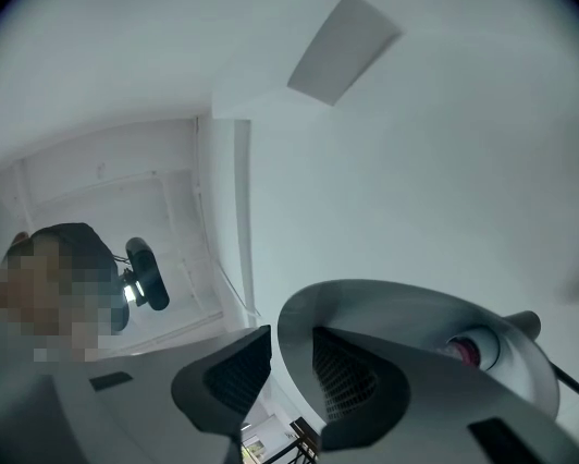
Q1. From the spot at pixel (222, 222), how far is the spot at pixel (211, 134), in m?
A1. 0.554m

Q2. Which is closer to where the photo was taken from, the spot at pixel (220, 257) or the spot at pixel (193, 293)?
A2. the spot at pixel (220, 257)

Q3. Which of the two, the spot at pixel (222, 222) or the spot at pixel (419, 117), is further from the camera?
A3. the spot at pixel (222, 222)

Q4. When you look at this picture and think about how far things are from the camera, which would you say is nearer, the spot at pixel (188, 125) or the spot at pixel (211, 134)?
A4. the spot at pixel (211, 134)

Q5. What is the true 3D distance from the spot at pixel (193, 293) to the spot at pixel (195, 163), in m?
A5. 1.696m

